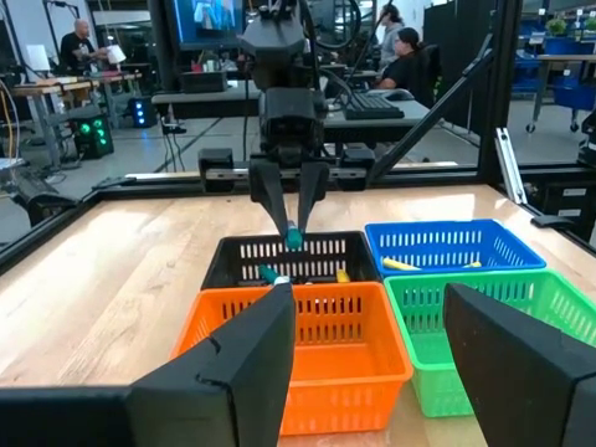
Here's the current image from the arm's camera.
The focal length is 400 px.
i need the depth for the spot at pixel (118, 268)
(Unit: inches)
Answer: Around 20.0 in.
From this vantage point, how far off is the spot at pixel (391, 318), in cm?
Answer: Around 28.8 cm.
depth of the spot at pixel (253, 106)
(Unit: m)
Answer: Around 1.081 m.
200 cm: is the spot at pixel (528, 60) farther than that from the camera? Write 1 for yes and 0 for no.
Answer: 1
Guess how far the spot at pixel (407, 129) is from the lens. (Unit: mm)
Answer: Around 1080 mm.
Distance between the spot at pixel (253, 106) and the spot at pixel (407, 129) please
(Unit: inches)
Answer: Around 16.5 in.
